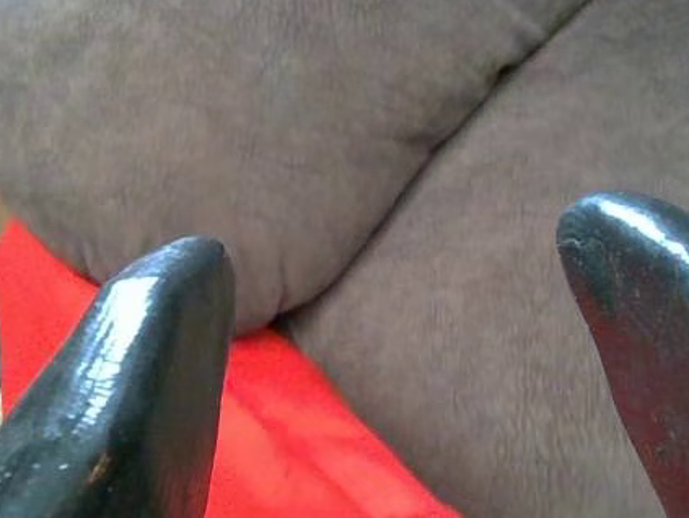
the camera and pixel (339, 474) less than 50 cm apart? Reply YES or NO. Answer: YES
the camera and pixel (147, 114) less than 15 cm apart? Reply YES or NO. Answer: NO
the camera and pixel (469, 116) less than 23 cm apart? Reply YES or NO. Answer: NO
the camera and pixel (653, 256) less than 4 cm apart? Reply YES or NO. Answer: NO
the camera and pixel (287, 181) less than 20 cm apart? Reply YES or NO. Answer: NO
